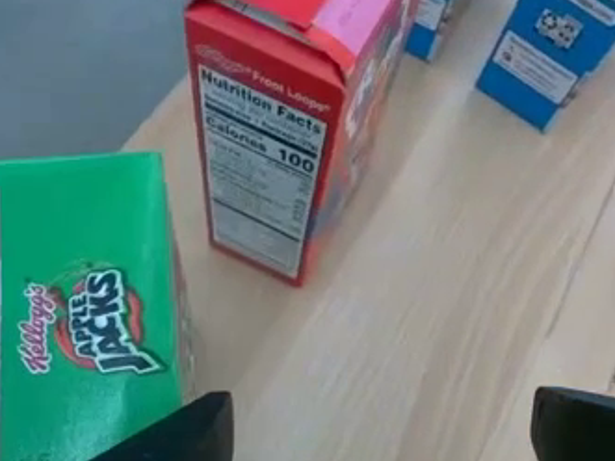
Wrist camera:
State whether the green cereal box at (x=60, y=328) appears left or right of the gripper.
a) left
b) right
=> a)
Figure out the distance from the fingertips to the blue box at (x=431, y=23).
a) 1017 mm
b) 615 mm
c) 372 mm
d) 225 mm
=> d)
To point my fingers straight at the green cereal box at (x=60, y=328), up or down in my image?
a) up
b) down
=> a)
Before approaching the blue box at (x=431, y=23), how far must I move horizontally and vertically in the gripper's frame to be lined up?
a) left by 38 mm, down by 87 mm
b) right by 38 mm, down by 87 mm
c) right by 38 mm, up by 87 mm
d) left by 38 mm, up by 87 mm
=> c)
